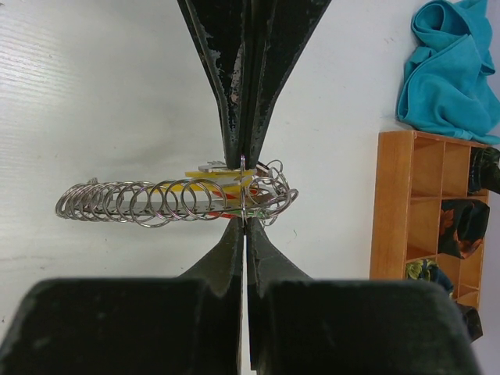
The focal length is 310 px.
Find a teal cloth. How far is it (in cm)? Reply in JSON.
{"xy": [447, 99], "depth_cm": 43.6}
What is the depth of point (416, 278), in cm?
39.2
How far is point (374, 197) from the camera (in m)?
0.427
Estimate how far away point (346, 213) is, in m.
0.397
